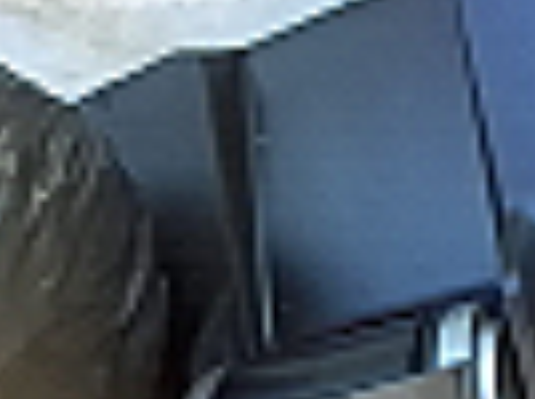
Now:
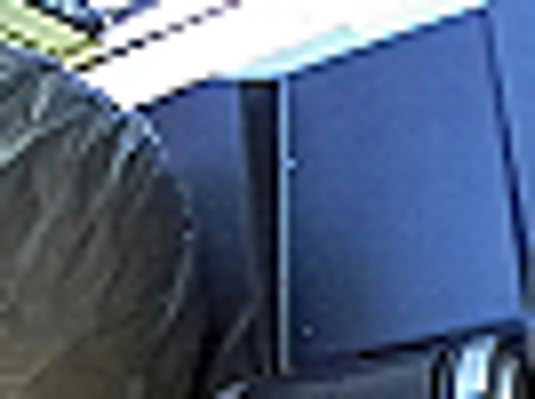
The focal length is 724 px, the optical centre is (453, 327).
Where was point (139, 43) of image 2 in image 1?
out of view
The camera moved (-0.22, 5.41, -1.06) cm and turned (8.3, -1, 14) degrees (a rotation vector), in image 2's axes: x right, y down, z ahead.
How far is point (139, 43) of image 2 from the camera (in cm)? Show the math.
Same point in image 1: out of view, so can't triangulate
Depth by eye ≈ 84.3 cm
